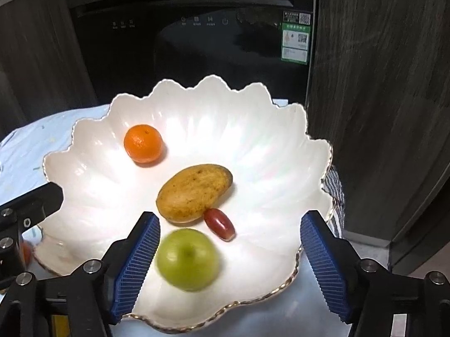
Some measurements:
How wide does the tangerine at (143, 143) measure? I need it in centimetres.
~4 centimetres.
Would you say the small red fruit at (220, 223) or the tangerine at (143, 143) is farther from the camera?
The tangerine.
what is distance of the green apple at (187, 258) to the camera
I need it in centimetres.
~16 centimetres.
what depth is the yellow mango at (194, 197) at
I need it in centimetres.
~21 centimetres.
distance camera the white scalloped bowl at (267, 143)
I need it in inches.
~11 inches.
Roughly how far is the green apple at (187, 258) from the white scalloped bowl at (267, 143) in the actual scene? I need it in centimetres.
~15 centimetres.
